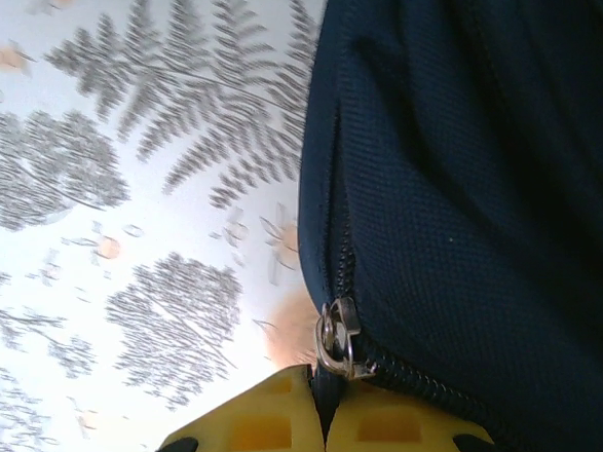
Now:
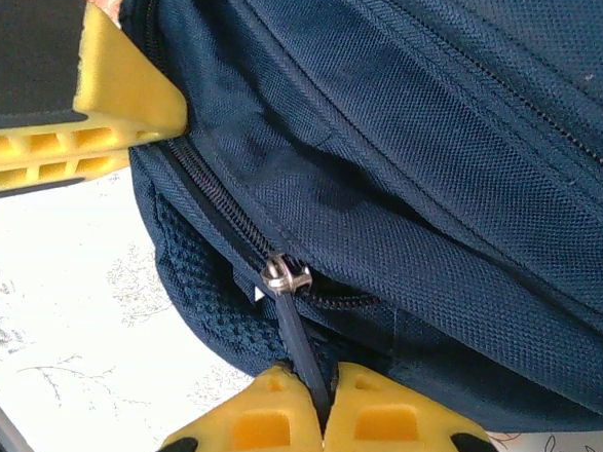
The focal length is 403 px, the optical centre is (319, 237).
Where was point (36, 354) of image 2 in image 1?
out of view
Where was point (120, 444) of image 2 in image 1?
[20, 370]
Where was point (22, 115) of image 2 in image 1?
out of view
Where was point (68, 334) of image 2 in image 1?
out of view
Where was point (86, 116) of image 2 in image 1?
out of view
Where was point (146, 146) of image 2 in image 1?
moved
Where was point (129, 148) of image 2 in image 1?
moved
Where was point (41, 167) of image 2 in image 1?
out of view
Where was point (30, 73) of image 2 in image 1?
out of view
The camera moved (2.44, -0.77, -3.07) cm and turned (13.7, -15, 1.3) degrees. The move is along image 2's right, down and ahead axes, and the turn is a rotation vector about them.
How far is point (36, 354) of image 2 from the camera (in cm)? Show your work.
Match in image 1: out of view, so can't triangulate
Depth by eye ≈ 24.5 cm
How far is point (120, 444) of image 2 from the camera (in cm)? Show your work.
Match in image 1: (20, 370)
Lens distortion: small
Corrected for the turn = (20, 370) rotated by (-13.7, 15, -1.3) degrees = (142, 464)
Disparity in x = 142 − 120 = 22 px
Pixels from centre = 142 − 319 = -177 px
Depth = (focal length × move right − pixels from centre × move ahead) / disparity = (403 × 2.44 − (-177) × (-3.07)) / 22 = (983.32 − 543.39) / 22 = 439.93 / 22 = 20.0 cm
